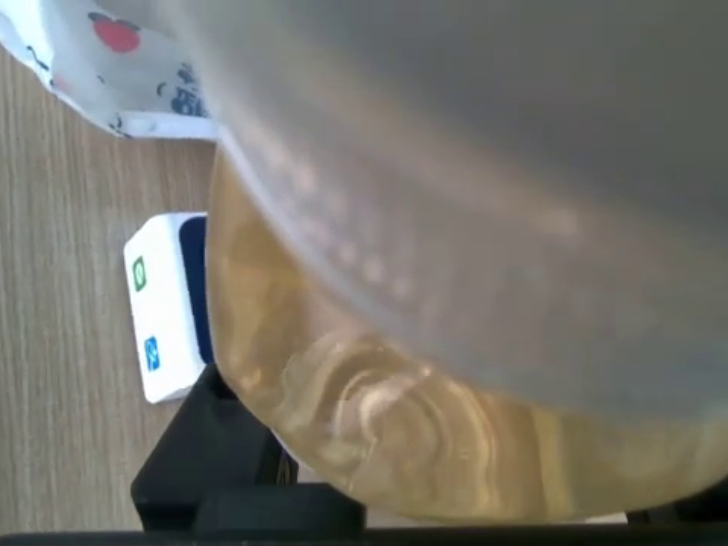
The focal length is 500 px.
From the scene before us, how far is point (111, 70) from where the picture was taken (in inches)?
13.09

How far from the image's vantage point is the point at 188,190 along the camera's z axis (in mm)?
345

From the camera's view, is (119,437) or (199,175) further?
(199,175)

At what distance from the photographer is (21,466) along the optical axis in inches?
9.73

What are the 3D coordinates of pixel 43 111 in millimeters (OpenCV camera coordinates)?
(-192, -97, 307)

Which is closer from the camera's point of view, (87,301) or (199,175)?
(87,301)

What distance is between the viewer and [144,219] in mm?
321

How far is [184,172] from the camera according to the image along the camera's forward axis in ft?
1.141

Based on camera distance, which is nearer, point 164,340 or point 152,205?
point 164,340

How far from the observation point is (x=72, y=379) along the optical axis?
271 mm

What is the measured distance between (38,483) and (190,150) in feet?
0.719

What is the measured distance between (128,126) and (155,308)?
10.6 centimetres

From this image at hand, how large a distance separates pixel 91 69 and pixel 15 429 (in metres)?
0.210

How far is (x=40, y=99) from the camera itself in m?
0.308

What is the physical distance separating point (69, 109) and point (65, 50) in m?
0.057

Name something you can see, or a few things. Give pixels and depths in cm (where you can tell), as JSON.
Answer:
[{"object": "bottle", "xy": [520, 304]}, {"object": "scanner", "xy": [161, 328], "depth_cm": 26.4}]

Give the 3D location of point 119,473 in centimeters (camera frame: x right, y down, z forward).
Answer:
(-12.8, 10.6, 26.8)

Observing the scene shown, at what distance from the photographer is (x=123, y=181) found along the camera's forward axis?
1.054 ft
